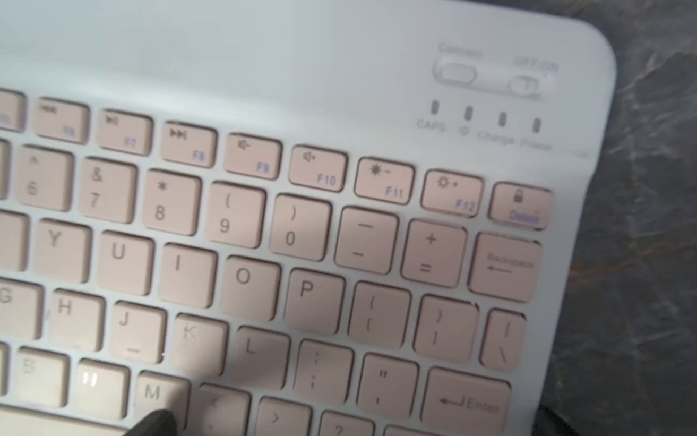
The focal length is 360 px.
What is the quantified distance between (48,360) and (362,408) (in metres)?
0.09

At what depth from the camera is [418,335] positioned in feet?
0.30

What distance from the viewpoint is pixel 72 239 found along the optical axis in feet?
0.31

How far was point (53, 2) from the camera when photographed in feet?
0.30

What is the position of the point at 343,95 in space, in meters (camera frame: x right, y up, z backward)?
(-0.001, 0.029, -0.091)

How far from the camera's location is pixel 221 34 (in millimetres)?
92

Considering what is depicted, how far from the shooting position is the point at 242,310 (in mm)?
93

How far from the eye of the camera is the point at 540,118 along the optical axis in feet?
0.29

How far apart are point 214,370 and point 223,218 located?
38mm

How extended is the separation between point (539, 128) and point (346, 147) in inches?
1.88

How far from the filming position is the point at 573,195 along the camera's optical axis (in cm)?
8.9

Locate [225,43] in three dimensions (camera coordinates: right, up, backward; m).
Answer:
(-0.031, 0.041, -0.092)

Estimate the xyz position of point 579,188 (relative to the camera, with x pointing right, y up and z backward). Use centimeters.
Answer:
(5.7, 0.7, -8.9)

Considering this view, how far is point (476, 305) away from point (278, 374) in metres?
0.06

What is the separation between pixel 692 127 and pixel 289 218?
0.10m

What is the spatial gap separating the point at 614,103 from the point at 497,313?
0.185 feet

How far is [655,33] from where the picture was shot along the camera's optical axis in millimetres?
86

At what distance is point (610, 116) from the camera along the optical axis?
0.09 meters
